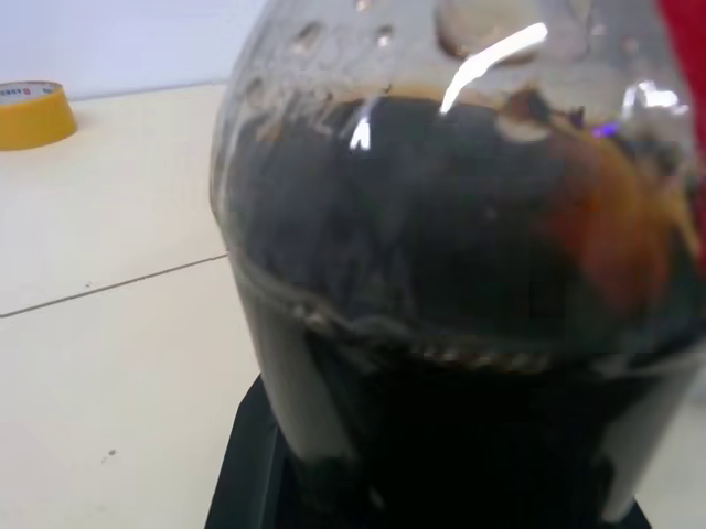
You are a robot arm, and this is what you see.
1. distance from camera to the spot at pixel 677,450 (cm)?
~14.6 cm
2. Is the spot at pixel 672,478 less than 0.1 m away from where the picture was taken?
No
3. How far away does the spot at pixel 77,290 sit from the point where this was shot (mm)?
~214 mm
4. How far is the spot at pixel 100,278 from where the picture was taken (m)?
~0.222 m
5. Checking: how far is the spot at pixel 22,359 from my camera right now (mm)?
~178 mm
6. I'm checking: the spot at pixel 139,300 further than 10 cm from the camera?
Yes
